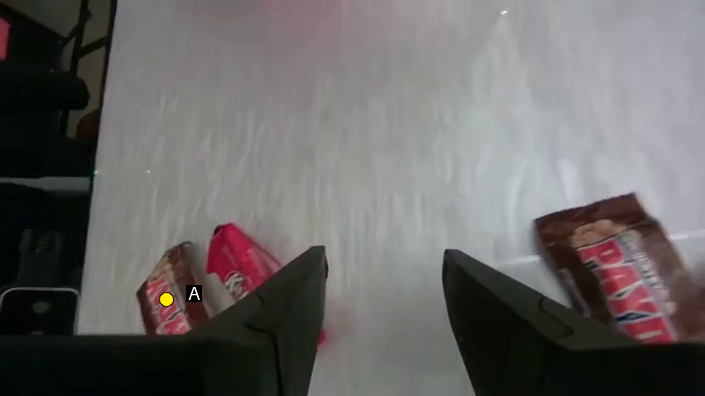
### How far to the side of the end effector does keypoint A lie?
Estimate: 111 millimeters left.

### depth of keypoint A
Depth: 190 millimeters.

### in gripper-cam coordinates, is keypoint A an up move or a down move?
Down, in the image.

